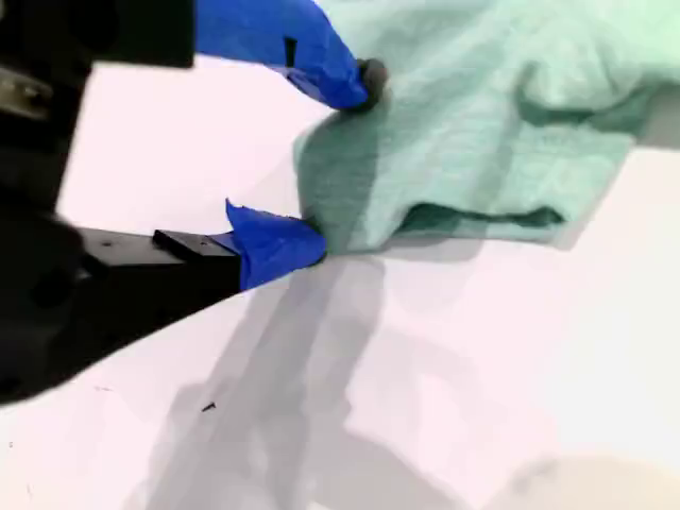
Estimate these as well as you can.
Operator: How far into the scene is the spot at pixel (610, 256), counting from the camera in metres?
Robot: 0.101
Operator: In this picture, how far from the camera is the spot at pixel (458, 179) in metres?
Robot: 0.118
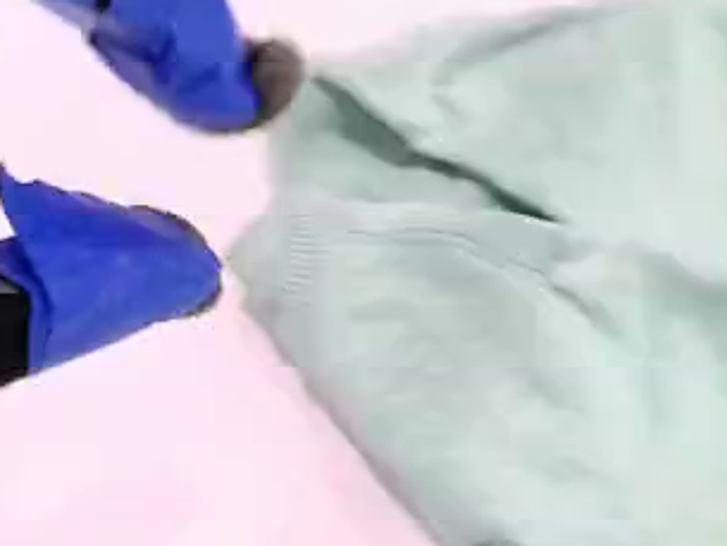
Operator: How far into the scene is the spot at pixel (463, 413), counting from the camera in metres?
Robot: 0.183
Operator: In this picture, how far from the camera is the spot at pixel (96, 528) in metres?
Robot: 0.246
